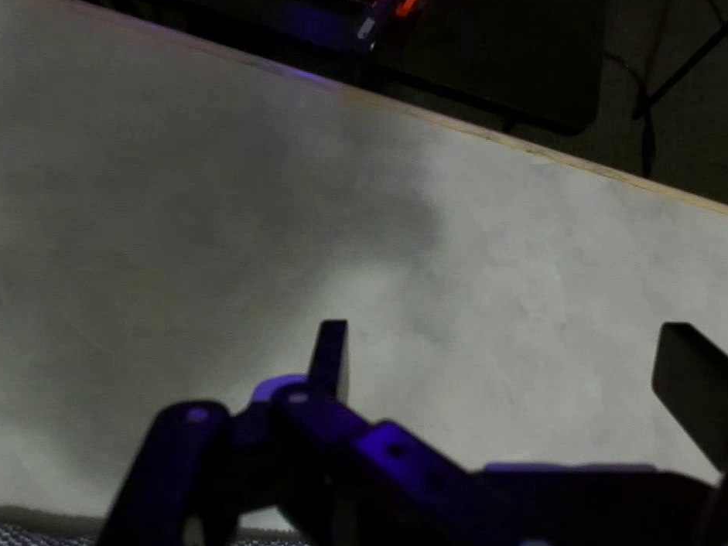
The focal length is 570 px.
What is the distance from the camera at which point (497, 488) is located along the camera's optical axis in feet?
0.263

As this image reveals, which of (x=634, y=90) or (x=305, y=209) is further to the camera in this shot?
(x=634, y=90)

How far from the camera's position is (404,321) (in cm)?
34.6

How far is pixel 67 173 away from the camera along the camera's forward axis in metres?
0.329

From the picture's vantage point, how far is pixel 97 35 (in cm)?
35.2

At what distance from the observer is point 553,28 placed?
45.9 cm

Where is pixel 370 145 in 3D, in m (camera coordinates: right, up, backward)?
(0.005, 0.083, -0.370)

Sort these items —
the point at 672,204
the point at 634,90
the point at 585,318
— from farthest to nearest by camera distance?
the point at 634,90 > the point at 672,204 > the point at 585,318

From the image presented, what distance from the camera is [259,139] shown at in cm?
35.6

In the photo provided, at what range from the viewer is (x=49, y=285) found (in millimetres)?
314

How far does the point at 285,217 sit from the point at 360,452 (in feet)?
0.878

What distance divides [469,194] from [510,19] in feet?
0.579

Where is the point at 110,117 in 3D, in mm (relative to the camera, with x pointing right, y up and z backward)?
(-146, 90, -341)

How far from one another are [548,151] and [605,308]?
11.7 centimetres

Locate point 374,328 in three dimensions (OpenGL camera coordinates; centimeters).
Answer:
(0.6, -3.3, -34.2)

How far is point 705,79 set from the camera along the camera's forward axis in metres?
1.454

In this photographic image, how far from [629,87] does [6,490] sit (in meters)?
1.509

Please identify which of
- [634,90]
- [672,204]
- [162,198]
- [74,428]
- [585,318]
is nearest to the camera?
[74,428]

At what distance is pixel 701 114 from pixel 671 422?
135.4 cm

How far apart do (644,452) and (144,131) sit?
369 millimetres

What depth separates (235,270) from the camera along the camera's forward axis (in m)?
0.334

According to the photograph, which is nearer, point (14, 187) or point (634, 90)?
point (14, 187)

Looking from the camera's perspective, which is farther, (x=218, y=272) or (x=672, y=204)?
(x=672, y=204)
